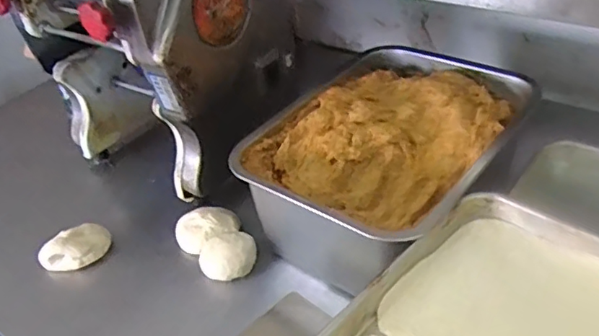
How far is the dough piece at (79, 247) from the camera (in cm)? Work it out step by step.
Endpoints: (38, 260), (112, 236)
Actual span ~ 10.6 cm
Span in pixels = sqrt((112 - 38)**2 + (260 - 236)**2) = 78 px
Focal length ~ 580 px
Distance from the camera = focal length * actual span / span in pixels = 580 * 10.6 / 78 = 78.8 cm
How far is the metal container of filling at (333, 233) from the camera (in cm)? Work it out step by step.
Endpoints: (284, 259), (499, 67)
Actual span ~ 37.3 cm
Span in pixels = sqrt((499 - 284)**2 + (259 - 67)**2) = 288 px
Distance from the camera = focal length * actual span / span in pixels = 580 * 37.3 / 288 = 75.1 cm
